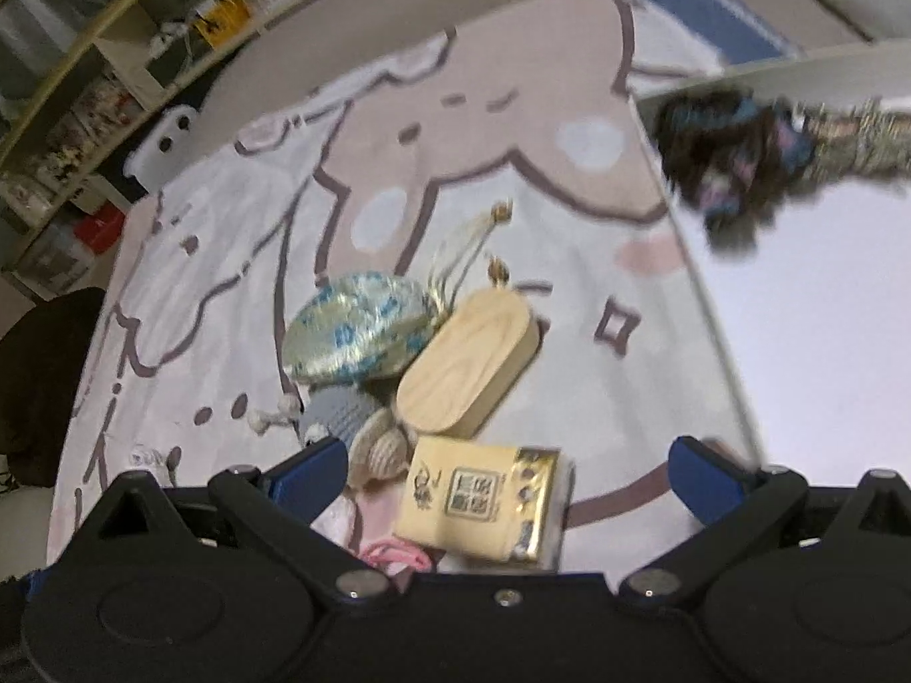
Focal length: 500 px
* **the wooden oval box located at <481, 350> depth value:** 0.259 meters
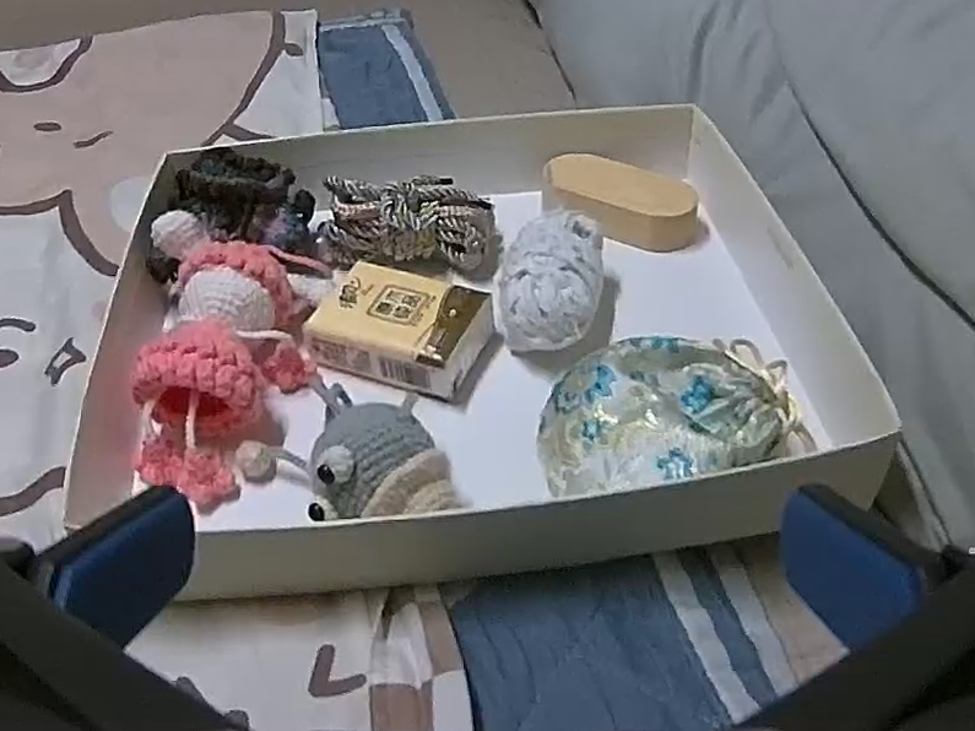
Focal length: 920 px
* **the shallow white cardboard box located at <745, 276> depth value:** 0.475 meters
